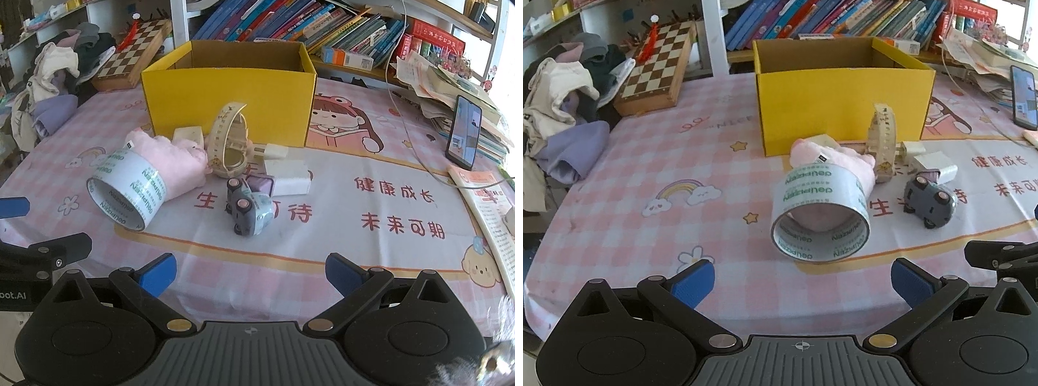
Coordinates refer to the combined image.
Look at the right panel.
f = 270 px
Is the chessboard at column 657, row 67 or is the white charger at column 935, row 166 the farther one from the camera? The chessboard
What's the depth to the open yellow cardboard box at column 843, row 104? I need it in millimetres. 324 millimetres
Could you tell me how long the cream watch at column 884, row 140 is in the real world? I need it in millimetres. 93 millimetres
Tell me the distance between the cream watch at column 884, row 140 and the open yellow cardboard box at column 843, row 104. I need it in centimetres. 8.2 centimetres
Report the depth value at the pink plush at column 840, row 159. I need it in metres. 0.236 metres
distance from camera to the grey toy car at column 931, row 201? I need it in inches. 10.1 inches
